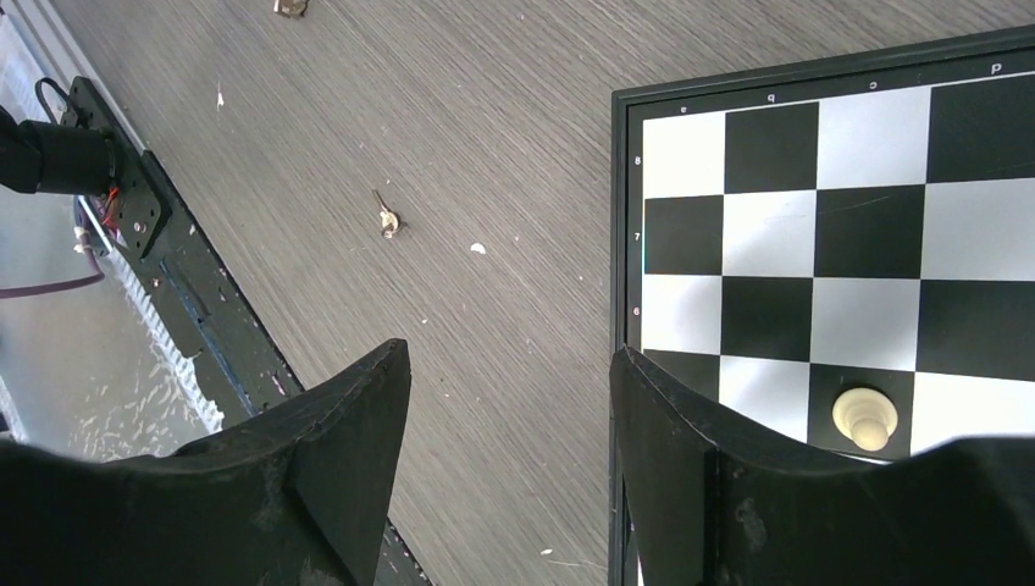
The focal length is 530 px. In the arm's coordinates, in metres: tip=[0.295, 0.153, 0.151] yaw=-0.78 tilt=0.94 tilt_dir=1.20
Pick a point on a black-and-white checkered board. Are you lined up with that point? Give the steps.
Black-and-white checkered board: pixel (839, 231)
Going straight down, the gripper lands at: (632, 319)
Gap right in the image: about 0.084 m
Gap up in the image: about 0.040 m
Image right, in the arm's axes = (cos(yaw), sin(yaw)) = (cos(-0.78), sin(-0.78)) = (0.711, -0.703)
Image up, in the arm's axes = (-sin(yaw), cos(yaw)) = (0.703, 0.711)
Move = gap right * image right + gap up * image up = 0.084 * (0.711, -0.703) + 0.040 * (0.703, 0.711) = (0.088, -0.031) m
Goal = tip + move = (0.295, 0.153) + (0.088, -0.031) = (0.383, 0.122) m
Length of the move = sqrt(0.088^2 + (-0.031)^2) = 0.093 m
Lined up (within 0.02 m)? 0.093 >= 0.02, so no
